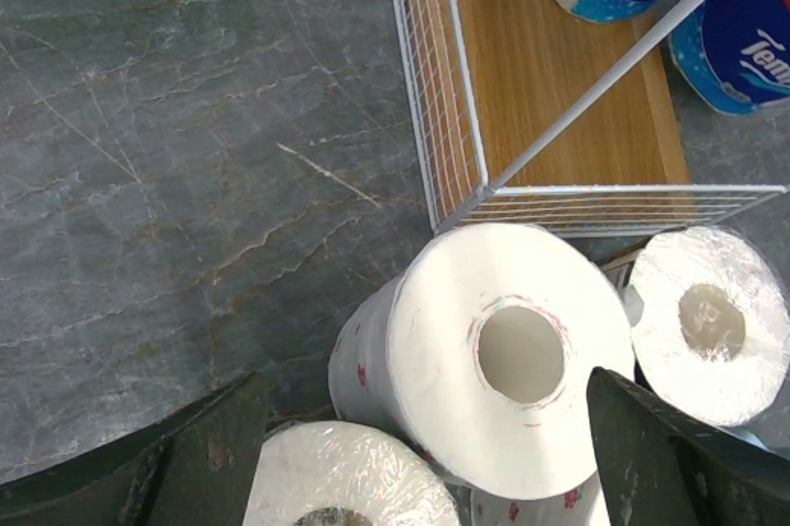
the plain roll @ (470,358) horizontal side vs hand = right
the blue-wrapped paper towel roll @ (777,35) horizontal side vs hand = right
the blue-wrapped paper towel roll @ (777,35) camera range = 34.7 centimetres
fingers to the plain roll @ (470,358) forward along the gripper's pointing direction = 4.8 centimetres
